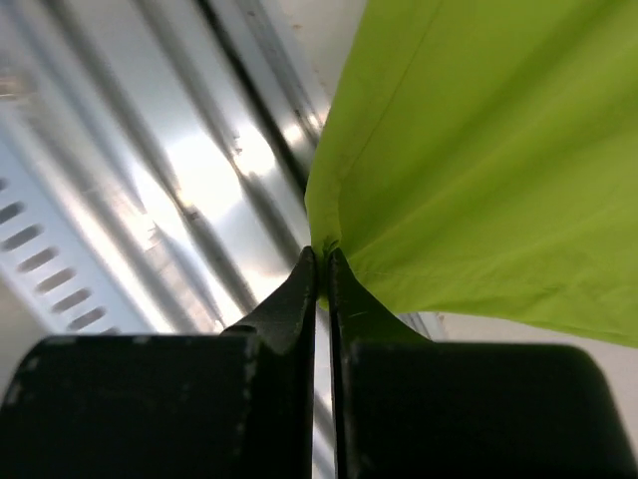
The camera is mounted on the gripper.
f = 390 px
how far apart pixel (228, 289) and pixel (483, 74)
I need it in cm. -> around 14.7 centimetres
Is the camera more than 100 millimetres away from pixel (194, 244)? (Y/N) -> Y
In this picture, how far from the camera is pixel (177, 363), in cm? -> around 3.3 centimetres
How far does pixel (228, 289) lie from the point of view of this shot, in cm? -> around 17.9 centimetres
